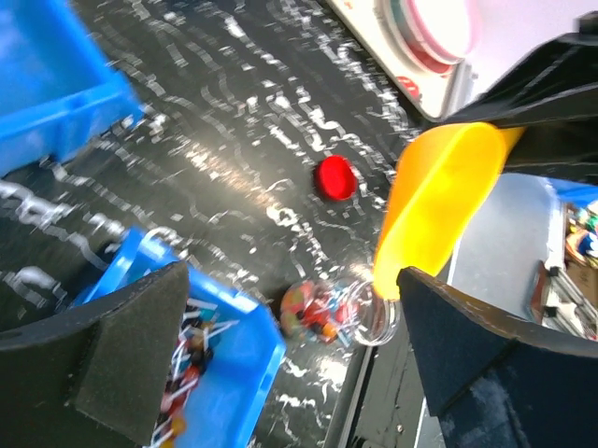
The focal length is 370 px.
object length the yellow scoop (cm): 10.3
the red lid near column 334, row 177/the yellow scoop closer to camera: yellow scoop
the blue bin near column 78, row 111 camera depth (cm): 24.2
